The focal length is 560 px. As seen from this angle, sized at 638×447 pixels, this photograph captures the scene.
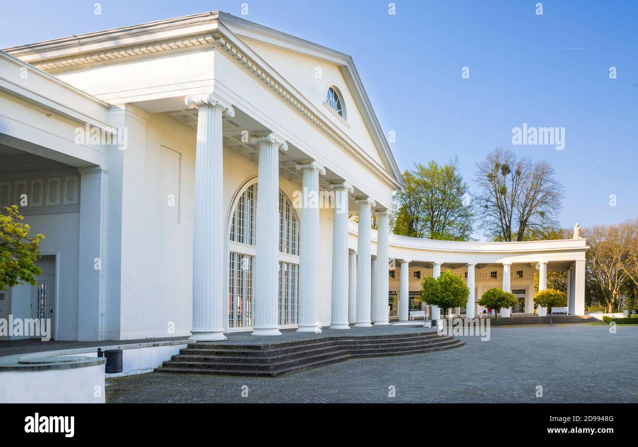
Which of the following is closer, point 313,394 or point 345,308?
point 313,394

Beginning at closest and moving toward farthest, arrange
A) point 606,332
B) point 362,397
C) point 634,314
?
point 362,397, point 606,332, point 634,314

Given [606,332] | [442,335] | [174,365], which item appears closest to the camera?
[174,365]

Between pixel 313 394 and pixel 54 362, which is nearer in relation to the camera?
pixel 54 362

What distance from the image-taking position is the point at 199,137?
14.1 meters

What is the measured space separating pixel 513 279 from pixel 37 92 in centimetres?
4513

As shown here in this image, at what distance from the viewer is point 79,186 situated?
15125 millimetres

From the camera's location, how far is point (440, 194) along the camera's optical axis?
167 feet

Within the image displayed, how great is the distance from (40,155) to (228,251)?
773 cm

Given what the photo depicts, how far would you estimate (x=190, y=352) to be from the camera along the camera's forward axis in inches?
517

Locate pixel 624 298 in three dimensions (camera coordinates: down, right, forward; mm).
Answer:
(7348, 29800, 54344)

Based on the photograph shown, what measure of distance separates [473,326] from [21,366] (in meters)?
30.8

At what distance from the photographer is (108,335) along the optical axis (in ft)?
46.2

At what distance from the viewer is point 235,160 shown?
67.6ft

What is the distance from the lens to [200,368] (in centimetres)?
1250

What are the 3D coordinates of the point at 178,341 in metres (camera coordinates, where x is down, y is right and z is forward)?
(2.86, -3.38, 13.45)

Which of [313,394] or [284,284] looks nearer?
[313,394]

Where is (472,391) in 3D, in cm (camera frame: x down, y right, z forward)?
(304, 277, 1005)

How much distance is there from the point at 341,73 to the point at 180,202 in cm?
1028

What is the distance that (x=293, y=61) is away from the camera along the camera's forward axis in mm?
19453

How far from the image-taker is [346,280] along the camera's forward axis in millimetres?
23719

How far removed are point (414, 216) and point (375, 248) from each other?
48.9 feet

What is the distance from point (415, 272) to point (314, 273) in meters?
30.8
